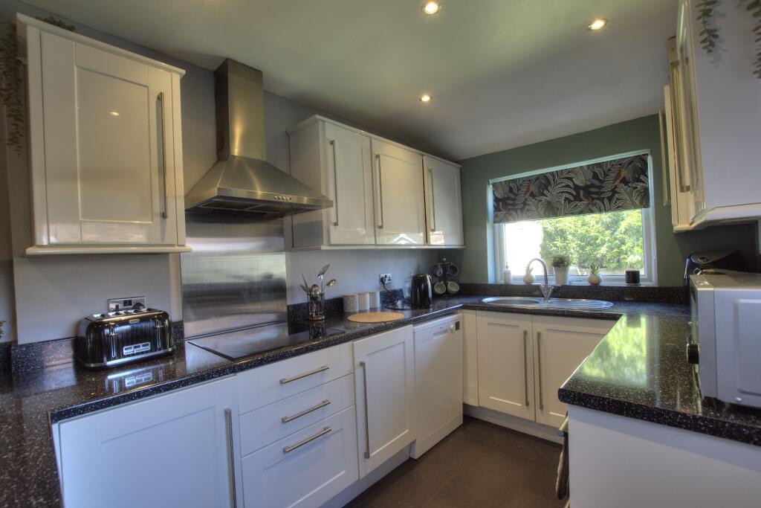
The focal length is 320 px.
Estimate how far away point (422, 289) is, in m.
2.35
